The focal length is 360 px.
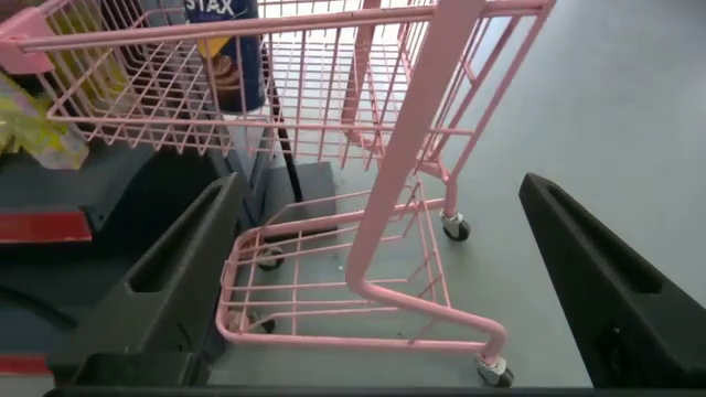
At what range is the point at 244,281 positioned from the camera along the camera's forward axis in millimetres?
846

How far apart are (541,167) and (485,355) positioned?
0.71 meters

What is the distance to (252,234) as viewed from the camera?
0.89 m

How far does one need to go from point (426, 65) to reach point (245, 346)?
2.367 feet

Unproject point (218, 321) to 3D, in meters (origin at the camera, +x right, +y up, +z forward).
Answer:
(-0.261, -0.246, 0.713)

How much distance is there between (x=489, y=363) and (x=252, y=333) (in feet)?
1.52

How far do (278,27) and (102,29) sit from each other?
382 mm

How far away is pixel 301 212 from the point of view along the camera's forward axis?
1.04 m

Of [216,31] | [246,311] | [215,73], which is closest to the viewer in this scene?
[216,31]

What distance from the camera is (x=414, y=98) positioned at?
27.9cm

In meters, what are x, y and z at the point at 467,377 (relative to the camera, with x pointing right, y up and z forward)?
(0.239, -0.370, 0.735)

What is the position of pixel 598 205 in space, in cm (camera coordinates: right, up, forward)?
(72.0, -2.4, 103.8)

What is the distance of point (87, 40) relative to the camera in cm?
28.1

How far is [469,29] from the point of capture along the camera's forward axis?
0.24 meters

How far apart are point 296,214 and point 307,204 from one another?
0.04m

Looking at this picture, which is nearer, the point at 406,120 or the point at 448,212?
the point at 406,120

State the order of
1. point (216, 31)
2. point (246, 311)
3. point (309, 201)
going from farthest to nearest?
point (309, 201) > point (246, 311) > point (216, 31)

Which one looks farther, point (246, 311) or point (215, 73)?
point (246, 311)

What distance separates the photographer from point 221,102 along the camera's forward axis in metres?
0.41

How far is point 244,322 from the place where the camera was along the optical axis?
724 mm

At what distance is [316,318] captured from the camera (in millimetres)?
803

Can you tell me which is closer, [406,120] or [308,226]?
[406,120]

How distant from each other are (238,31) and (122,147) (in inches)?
14.07
